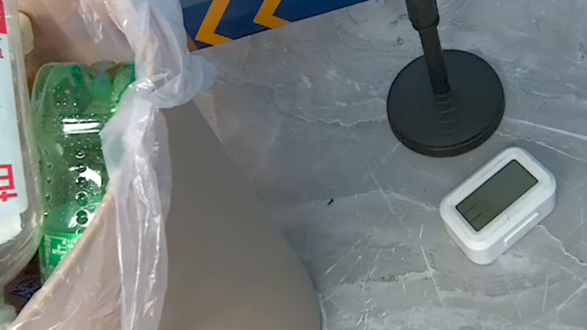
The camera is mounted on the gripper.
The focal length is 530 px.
Operator: Is the claim 'the little white display gadget at pixel (499, 201) is not on the right side of the photo' correct?
Robot: no
Operator: Does the little white display gadget at pixel (499, 201) lie within pixel columns width / 2 to width?
Robot: yes
